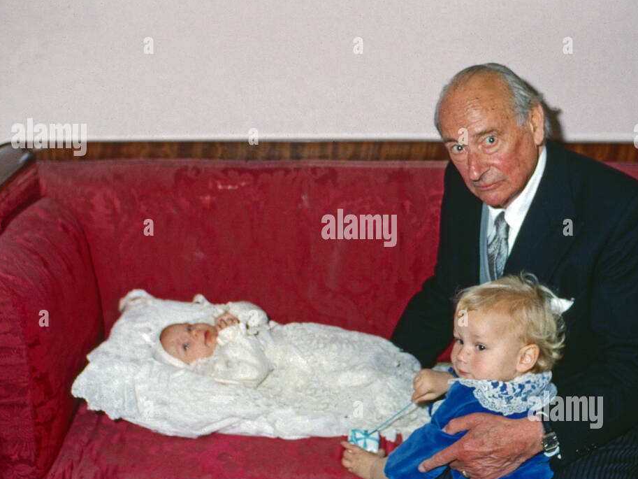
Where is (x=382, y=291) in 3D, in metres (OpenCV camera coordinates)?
(0.19, 0.15, 2.40)

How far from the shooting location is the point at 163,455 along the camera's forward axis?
6.53ft

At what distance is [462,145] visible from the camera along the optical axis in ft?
5.82

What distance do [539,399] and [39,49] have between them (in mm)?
1793

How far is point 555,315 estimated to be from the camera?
5.82 feet

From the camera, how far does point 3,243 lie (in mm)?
1966

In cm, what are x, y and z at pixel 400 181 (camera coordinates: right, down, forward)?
(24, -17, 234)

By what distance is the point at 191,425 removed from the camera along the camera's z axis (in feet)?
6.60

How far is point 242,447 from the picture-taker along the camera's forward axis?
6.59ft

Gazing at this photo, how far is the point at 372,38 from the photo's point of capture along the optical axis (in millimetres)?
2444

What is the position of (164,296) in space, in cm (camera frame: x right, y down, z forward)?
(-46, 17, 244)

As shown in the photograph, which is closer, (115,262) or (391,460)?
(391,460)

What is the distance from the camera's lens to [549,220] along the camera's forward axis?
5.98 feet

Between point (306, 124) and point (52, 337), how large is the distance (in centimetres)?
101

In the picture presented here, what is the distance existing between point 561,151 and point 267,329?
3.08ft

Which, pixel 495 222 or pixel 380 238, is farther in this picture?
pixel 380 238

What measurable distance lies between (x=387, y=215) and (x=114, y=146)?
0.84 m

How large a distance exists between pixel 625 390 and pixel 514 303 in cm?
31

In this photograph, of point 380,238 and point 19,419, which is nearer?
point 19,419

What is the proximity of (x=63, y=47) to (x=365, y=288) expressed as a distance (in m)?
1.16

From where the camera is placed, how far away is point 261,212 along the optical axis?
2.37 m
